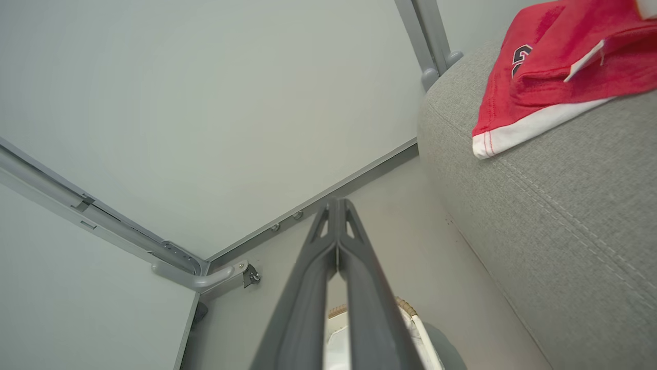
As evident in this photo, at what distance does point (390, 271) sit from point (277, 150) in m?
0.445

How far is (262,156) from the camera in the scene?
0.732 m

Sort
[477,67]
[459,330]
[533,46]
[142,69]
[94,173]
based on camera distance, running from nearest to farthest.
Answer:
[533,46] < [477,67] < [459,330] < [142,69] < [94,173]

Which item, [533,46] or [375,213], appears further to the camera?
[375,213]

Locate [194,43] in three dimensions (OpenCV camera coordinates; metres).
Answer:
(-0.295, -0.355, 0.546)

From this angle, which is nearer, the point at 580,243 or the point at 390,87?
the point at 580,243

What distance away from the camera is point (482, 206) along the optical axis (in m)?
0.256

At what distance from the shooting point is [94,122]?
613mm

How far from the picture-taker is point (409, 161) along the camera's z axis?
79.4cm

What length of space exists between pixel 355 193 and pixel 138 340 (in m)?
0.732

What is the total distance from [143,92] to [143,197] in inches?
13.04

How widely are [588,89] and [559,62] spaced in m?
0.033

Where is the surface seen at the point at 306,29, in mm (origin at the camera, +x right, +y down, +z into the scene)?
(-50, -387, 553)

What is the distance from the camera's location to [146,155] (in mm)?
691

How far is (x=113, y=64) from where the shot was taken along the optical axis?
545 millimetres

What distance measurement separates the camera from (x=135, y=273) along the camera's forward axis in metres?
0.719

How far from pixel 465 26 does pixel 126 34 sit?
2.422 feet

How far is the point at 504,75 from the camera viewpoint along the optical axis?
10.11 inches

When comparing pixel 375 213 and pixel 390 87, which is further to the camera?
pixel 375 213

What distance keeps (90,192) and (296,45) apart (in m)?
0.732

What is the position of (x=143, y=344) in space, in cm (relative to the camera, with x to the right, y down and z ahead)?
(-48.1, 35.9, 64.2)

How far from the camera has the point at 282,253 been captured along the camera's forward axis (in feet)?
2.866

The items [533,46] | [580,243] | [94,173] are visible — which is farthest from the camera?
[94,173]
